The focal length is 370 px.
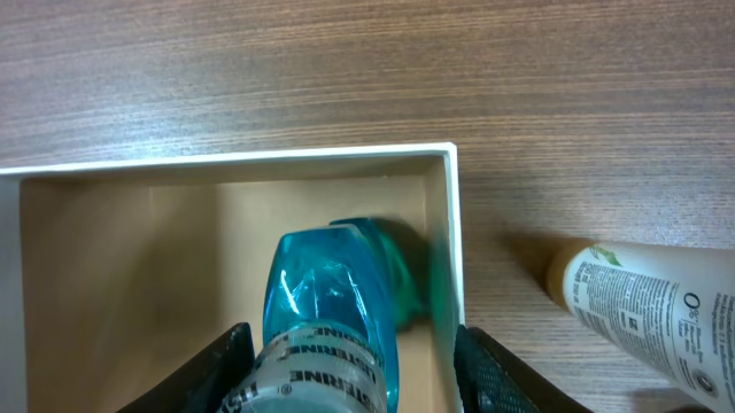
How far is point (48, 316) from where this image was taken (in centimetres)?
17.0

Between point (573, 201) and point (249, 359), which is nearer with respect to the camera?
point (249, 359)

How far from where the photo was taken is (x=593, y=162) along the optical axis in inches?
8.88

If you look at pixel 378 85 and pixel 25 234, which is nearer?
pixel 25 234

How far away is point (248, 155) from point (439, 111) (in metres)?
0.138

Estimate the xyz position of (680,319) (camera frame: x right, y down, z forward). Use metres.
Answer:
(0.106, 0.038, 0.124)

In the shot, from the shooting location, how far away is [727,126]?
220 mm

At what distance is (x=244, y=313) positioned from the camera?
0.792 feet

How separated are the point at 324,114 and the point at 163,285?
0.154 meters

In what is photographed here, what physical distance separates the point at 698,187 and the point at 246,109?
283 millimetres

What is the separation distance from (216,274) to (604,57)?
279mm

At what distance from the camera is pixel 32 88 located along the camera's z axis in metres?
0.253

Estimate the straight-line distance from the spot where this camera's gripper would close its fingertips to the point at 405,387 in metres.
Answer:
0.162

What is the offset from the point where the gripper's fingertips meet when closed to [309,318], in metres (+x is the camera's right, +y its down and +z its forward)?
(-0.015, -0.004, 0.006)

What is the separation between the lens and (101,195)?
0.203 meters

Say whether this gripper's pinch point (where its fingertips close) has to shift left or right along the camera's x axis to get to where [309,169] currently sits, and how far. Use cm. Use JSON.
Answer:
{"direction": "left", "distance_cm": 2.6}

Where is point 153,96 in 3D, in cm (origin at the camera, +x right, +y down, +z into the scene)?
(-14.0, -7.2, 24.7)

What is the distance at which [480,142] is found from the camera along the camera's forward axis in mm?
231

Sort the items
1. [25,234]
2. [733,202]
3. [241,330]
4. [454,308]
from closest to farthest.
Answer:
1. [241,330]
2. [454,308]
3. [25,234]
4. [733,202]

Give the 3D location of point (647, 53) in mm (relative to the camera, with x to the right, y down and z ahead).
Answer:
(171, -92, 223)

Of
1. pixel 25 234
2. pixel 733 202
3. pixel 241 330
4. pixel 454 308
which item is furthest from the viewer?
pixel 733 202

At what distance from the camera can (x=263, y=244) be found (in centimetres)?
24.0

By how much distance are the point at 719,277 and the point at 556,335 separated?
0.406 ft

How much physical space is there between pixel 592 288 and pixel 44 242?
0.254m

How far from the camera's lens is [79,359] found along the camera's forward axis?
18.5cm

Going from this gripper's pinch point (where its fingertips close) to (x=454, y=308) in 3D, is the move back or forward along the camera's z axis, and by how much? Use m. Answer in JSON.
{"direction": "forward", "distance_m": 0.039}

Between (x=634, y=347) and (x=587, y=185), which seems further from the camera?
(x=587, y=185)
